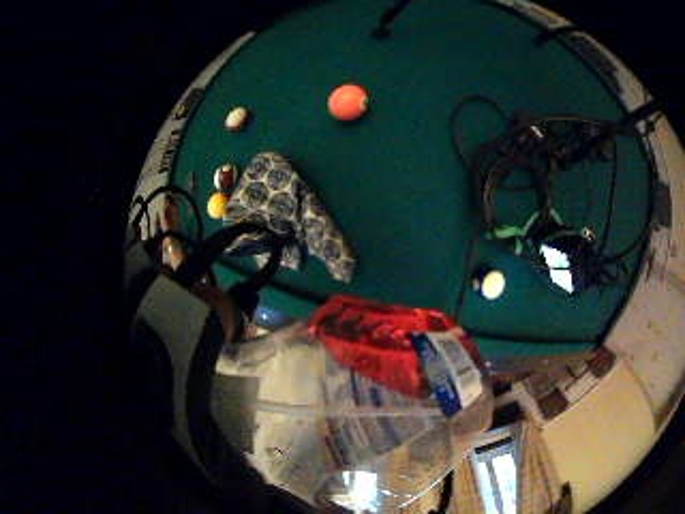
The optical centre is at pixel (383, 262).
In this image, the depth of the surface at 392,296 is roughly 317 mm.
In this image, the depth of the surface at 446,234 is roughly 258 mm.
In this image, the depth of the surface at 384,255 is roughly 286 mm.
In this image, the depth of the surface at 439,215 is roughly 248 mm.
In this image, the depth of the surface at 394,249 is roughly 279 mm.
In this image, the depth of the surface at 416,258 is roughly 281 mm.
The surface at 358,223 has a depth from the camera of 269 mm.
